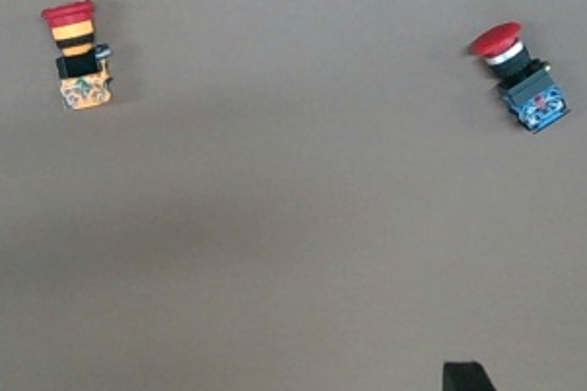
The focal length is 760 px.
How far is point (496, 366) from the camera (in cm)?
60.6
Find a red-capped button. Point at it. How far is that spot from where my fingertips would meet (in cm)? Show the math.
Where the fingertips would meet: pixel (220, 378), depth ≈ 16.4 cm
Red-capped button: pixel (496, 41), depth ≈ 54.0 cm
Forward = object depth - fingertip depth = 54.0 - 16.4 = 37.6 cm
Right of the fingertips ≈ 17.3 cm
Down from the fingertips ≈ -10.5 cm
Distance = sqrt(forward^2 + right^2 + down^2) = sqrt(37.6^2 + 17.3^2 + (-10.5)^2) = 42.7 cm
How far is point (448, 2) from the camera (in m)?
0.57
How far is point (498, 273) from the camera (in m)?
0.59
